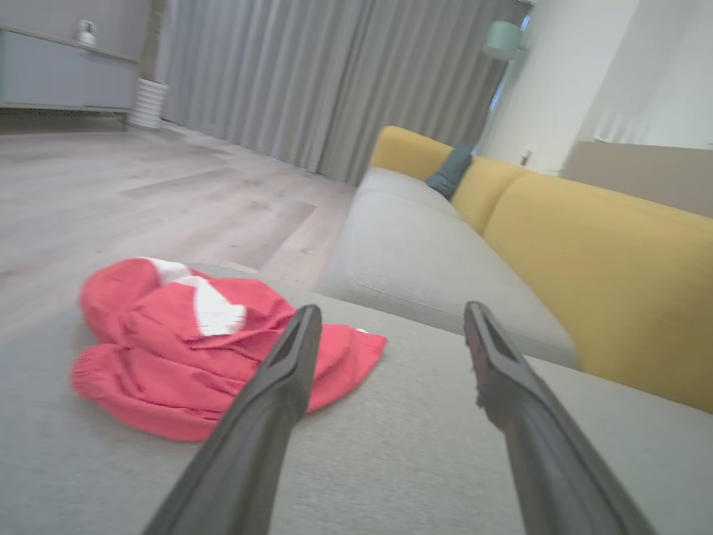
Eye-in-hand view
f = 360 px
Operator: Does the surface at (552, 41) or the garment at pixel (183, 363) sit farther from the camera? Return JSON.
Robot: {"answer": "surface at (552, 41)"}
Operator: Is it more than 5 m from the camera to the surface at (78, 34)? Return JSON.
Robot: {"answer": false}
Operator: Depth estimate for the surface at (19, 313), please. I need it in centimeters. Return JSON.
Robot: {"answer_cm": 83.6}
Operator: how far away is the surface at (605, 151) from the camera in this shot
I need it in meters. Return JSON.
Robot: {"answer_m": 1.488}
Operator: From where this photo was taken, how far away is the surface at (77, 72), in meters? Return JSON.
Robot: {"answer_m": 2.155}
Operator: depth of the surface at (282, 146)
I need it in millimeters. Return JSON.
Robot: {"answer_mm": 3754}
